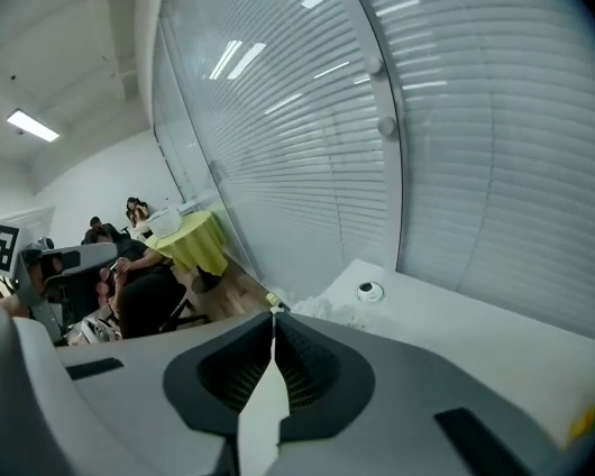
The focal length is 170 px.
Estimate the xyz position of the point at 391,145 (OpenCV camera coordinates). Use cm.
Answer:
(17.6, -16.7, 27.2)

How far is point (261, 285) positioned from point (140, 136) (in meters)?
3.873

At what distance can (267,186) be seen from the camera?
649 mm

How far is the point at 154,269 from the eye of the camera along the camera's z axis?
0.933 metres

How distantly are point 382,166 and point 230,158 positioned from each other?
71.7 centimetres

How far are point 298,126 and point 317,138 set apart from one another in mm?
68

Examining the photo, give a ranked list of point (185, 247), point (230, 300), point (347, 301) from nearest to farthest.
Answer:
point (347, 301), point (185, 247), point (230, 300)

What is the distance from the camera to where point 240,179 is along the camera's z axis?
785mm

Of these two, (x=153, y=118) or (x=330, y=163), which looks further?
(x=153, y=118)

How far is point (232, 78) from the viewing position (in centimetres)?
42.7

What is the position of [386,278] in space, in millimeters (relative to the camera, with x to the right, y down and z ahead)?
(223, 102, 401)

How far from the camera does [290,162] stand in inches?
19.27

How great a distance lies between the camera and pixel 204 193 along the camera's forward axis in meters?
1.470

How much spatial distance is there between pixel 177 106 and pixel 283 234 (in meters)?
1.297

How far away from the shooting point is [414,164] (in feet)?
0.897

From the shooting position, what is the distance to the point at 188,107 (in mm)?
791

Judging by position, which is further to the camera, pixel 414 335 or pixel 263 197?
pixel 263 197

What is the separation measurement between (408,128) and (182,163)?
2.219 m

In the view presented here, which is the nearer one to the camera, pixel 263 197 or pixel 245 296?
pixel 263 197

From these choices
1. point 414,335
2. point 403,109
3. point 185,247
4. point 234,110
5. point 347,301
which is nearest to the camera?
point 403,109

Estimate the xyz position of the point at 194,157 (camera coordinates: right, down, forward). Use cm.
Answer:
(-83.2, -66.3, 116.0)

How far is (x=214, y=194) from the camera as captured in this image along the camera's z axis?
122.9 cm

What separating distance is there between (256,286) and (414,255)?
4.811ft
